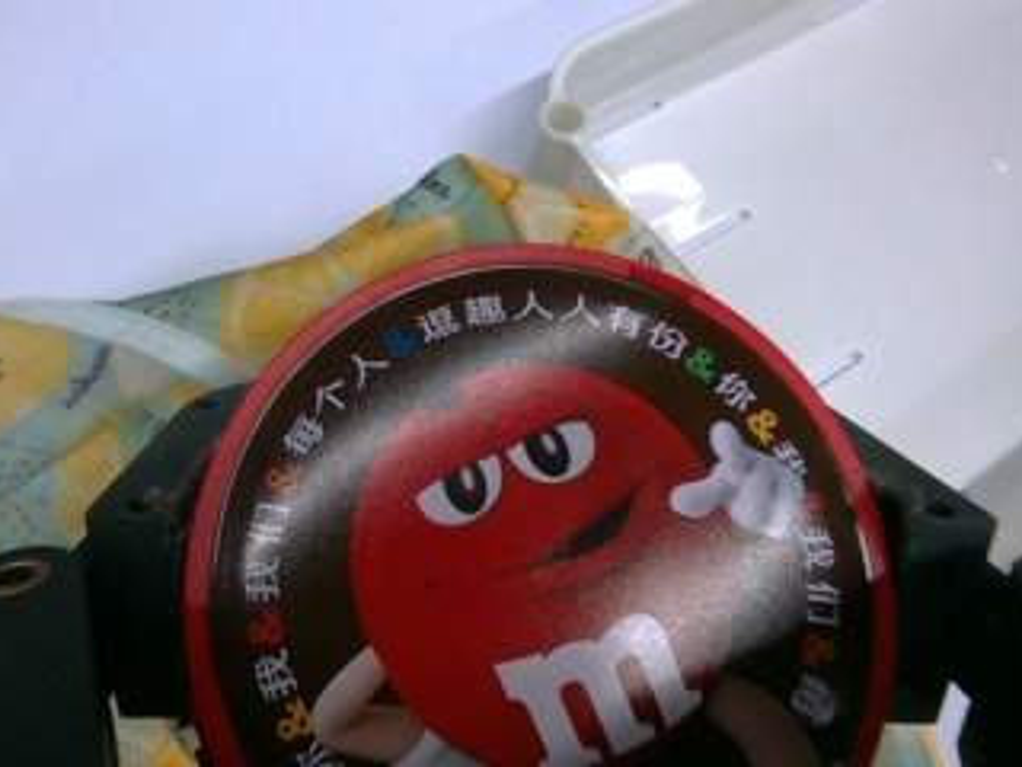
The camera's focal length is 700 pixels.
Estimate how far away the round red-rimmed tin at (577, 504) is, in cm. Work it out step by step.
Physical span ≈ 6.8 cm
Edges: (196, 504), (873, 504)
Span in the image = 873 − 196 = 677 px
Distance from the camera = focal length × physical span / span in the image = 700 × 6.8 / 677 = 7.0 cm
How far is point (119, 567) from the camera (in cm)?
6.9
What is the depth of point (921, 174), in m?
0.262
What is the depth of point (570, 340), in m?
0.072
